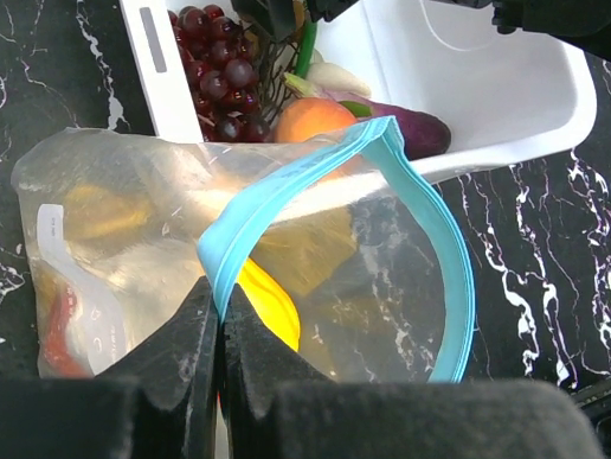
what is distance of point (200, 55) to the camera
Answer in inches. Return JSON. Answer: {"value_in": 14.9}
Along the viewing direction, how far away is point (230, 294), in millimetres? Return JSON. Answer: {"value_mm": 120}
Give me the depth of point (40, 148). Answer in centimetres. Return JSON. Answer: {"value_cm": 34.8}
